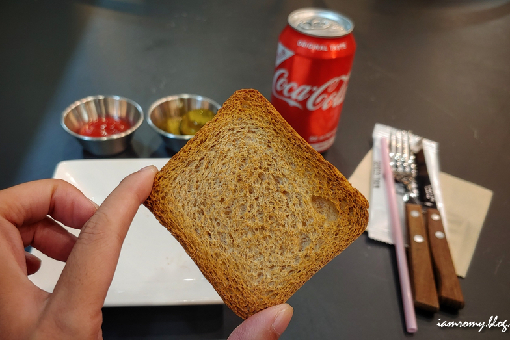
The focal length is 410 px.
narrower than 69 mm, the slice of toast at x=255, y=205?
Nope
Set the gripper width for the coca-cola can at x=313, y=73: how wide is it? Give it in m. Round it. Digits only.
0.07
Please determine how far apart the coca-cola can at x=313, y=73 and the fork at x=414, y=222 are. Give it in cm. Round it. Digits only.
15
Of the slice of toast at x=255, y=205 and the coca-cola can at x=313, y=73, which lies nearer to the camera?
slice of toast
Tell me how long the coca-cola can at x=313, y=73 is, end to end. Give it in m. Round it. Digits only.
0.12
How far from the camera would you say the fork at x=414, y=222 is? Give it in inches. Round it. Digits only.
14
